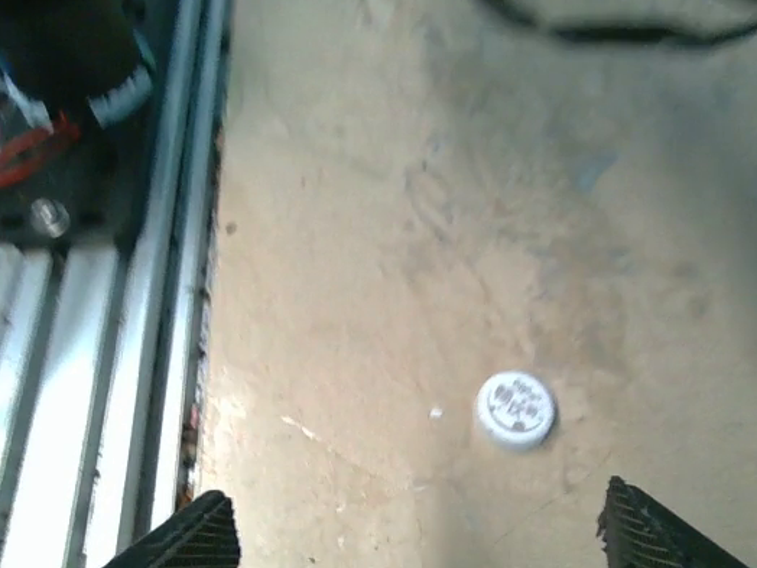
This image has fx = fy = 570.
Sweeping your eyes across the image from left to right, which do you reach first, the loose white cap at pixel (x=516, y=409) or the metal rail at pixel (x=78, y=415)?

The metal rail.

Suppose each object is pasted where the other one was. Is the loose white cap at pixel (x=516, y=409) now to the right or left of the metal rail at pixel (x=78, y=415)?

Left.

